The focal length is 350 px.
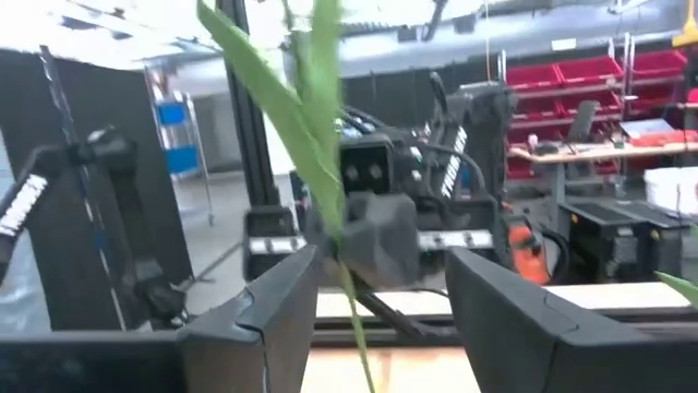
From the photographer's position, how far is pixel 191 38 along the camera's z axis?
4138 millimetres

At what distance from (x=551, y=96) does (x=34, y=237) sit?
14.112 ft

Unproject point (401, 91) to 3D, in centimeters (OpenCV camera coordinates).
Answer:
(59.9, -125.4, 413.8)

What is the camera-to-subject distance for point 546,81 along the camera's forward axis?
371.6cm

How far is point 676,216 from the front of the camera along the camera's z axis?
1.809 metres

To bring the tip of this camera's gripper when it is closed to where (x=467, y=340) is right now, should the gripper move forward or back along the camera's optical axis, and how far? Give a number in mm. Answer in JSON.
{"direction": "back", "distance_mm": 19}

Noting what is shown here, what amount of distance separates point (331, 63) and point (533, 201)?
386.9cm

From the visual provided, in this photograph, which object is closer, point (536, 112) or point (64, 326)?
point (64, 326)

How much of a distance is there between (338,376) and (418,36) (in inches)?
165.35

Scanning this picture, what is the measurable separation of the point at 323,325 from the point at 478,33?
4242mm

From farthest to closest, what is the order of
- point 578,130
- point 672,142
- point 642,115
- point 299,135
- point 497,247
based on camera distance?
1. point 642,115
2. point 578,130
3. point 672,142
4. point 497,247
5. point 299,135

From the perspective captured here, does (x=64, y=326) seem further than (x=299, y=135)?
Yes

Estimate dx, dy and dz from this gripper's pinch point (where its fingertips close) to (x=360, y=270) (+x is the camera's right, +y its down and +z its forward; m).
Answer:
(-0.005, 0.021, 0.083)

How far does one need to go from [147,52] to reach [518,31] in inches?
169.16

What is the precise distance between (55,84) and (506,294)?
2.538 m

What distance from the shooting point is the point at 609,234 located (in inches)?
71.69

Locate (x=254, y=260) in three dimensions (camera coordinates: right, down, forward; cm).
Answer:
(-7.2, 4.7, 26.5)

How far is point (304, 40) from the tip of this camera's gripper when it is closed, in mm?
78

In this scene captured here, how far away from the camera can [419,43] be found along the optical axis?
4083 mm

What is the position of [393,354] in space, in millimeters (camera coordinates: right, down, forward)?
(70, 257, 578)

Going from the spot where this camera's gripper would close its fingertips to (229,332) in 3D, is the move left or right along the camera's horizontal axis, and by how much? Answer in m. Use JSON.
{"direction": "left", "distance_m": 0.030}

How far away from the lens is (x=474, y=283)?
8.5cm

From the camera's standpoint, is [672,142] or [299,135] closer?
[299,135]

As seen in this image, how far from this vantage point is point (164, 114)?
366.2 cm

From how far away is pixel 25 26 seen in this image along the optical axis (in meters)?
3.310

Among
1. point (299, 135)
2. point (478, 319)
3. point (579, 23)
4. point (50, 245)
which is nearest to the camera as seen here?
point (478, 319)

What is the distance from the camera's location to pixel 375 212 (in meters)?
0.210
